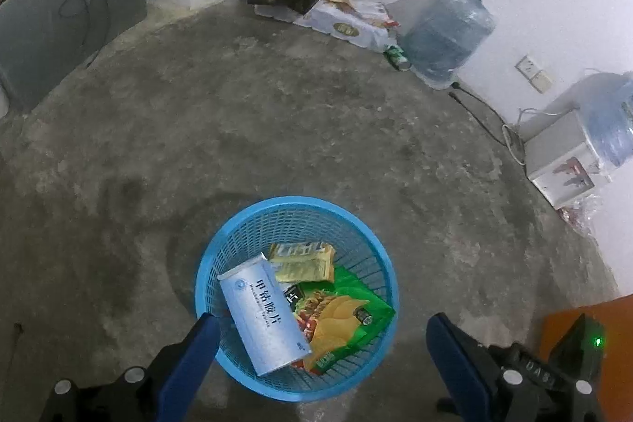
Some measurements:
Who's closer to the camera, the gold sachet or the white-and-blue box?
Closer: the white-and-blue box

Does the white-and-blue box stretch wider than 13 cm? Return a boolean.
false

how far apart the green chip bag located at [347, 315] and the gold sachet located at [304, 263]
It comes to 9.4 cm.

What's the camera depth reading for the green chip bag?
The camera is 34.7 cm from the green chip bag.

